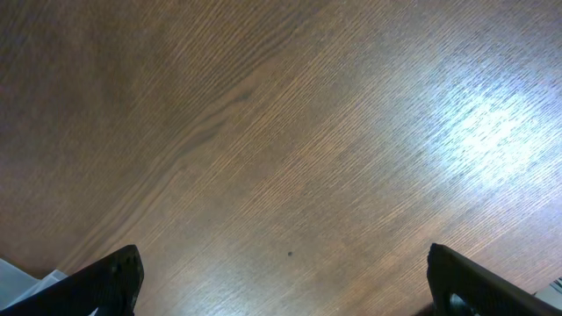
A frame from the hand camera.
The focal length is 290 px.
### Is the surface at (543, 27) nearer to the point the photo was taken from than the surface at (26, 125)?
yes

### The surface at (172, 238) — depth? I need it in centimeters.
30.7 centimetres

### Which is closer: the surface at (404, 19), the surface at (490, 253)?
the surface at (404, 19)

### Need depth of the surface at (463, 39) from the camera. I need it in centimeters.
23.2 centimetres

